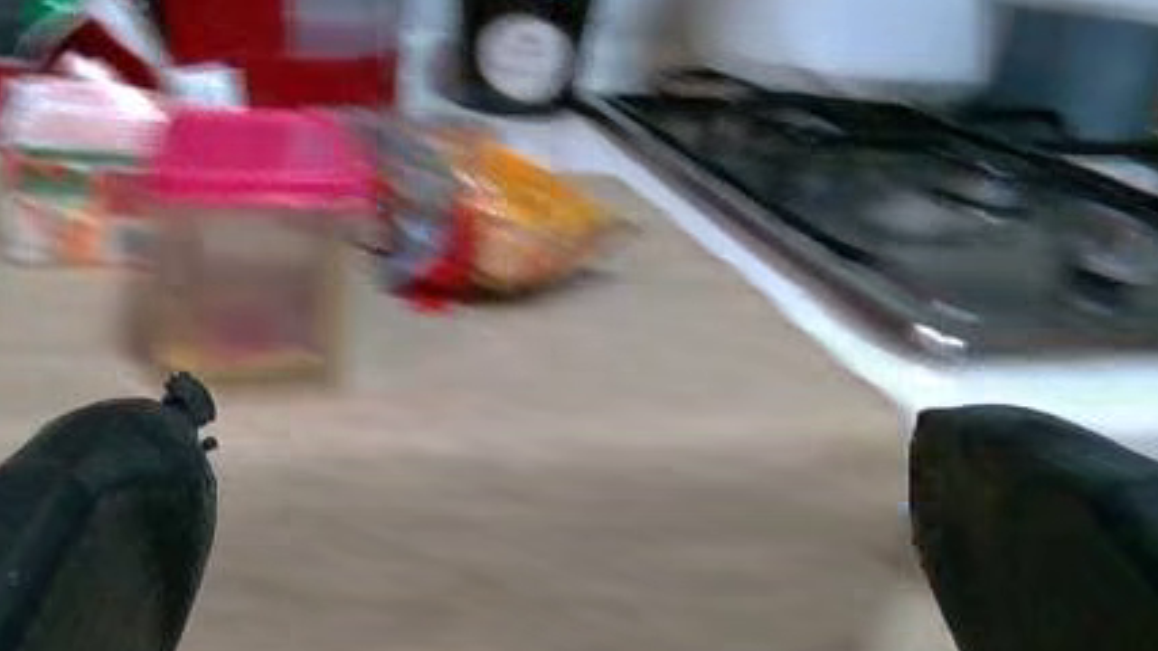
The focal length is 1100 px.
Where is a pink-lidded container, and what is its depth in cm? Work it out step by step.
Position in the image: (261, 193)
Opposite edges: (149, 226), (345, 258)
Size in the image = √((345 - 149)² + (258 - 226)²) = 199 px
True size ≈ 5.4 cm
Depth = focal length · true size / size in the image = 1100 · 5.4 / 199 = 29.8 cm
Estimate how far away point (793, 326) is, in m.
0.407
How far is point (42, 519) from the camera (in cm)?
7.0
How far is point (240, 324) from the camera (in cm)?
31.4
